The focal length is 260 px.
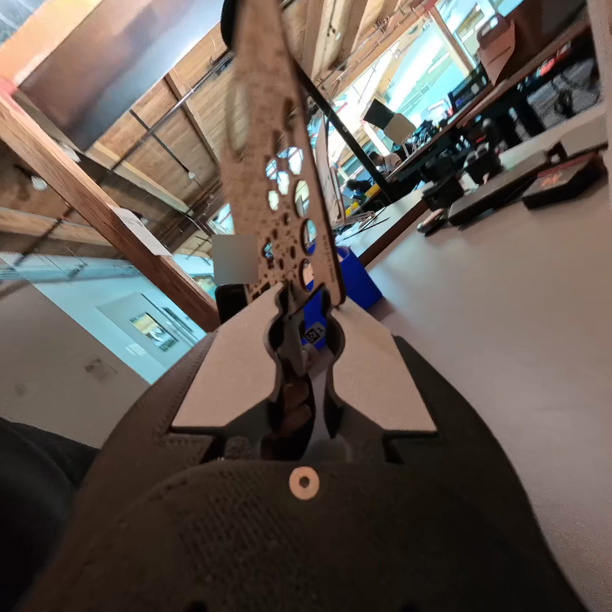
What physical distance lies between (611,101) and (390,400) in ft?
1.006

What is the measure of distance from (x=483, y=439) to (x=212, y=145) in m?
5.424

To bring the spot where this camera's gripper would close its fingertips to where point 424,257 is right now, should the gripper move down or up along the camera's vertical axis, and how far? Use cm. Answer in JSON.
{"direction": "up", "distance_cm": 6.8}

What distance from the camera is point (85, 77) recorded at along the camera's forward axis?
176.1cm

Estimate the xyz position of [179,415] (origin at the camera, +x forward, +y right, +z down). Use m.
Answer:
(0.066, -0.032, 0.028)

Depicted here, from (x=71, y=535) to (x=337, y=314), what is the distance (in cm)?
8.9

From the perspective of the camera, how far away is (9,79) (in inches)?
66.63

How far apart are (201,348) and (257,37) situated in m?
0.178

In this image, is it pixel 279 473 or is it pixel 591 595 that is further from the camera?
pixel 591 595

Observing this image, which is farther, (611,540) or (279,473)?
(611,540)

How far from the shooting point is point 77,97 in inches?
69.82

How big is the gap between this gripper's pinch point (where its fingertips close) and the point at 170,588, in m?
0.129

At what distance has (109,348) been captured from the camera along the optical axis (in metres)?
3.627

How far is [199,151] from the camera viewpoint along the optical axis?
4763 millimetres

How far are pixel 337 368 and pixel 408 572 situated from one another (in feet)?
0.151

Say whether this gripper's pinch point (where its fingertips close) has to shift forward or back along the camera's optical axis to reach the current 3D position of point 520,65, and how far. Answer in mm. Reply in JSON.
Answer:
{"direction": "forward", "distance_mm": 1325}

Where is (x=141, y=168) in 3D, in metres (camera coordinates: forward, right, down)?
(4.049, -2.591, -2.174)

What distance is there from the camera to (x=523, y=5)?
1329mm

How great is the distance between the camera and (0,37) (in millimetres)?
1287

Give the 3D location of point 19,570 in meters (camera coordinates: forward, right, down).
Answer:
(0.188, -0.210, 0.194)

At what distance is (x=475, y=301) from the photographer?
250 mm

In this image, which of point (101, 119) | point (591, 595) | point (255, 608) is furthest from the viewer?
point (101, 119)

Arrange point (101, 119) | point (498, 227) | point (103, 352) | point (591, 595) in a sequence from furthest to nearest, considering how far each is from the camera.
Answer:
point (103, 352) → point (101, 119) → point (498, 227) → point (591, 595)

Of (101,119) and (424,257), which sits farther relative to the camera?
(101,119)

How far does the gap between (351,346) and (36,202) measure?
4702 mm

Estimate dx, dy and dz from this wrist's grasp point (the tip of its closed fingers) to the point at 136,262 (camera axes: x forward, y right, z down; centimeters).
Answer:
(160.0, -115.4, -28.5)

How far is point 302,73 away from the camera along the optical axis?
137.1cm
